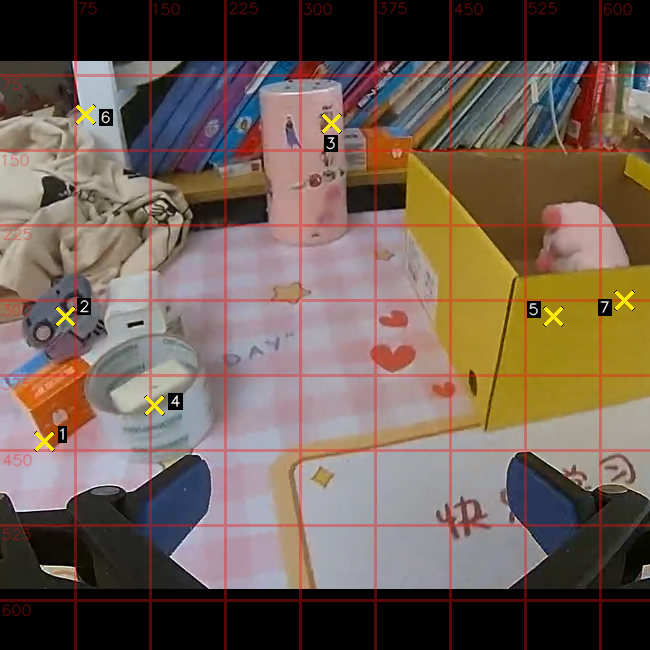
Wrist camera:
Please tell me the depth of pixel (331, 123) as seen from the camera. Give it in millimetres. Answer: About 494 mm
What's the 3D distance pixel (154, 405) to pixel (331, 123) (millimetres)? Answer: About 325 mm
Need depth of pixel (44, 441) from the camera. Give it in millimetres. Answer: About 336 mm
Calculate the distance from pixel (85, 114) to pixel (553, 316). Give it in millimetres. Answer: About 504 mm
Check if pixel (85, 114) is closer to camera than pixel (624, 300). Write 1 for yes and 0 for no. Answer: 0
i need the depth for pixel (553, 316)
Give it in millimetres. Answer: About 284 mm
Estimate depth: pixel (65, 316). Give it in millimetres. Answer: About 338 mm
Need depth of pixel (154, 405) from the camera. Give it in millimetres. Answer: About 315 mm
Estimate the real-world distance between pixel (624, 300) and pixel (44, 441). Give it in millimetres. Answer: About 398 mm
